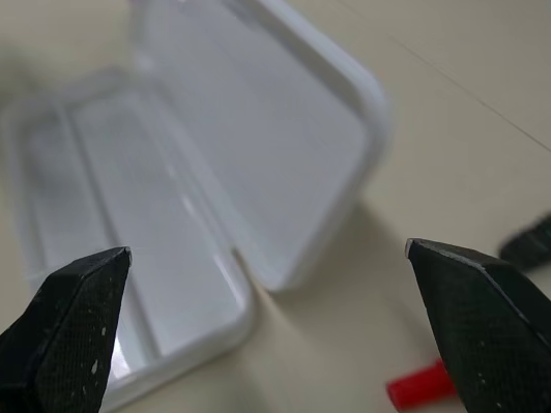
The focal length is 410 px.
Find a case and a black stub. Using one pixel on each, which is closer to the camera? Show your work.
Case: pixel (165, 227), depth ≈ 22.1 cm
Black stub: pixel (537, 241), depth ≈ 18.4 cm
Compare the depths: 18.4 < 22.1
Closer to the camera: black stub
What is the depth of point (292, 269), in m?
0.179
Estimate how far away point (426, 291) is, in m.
0.094
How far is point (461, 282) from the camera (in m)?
0.078
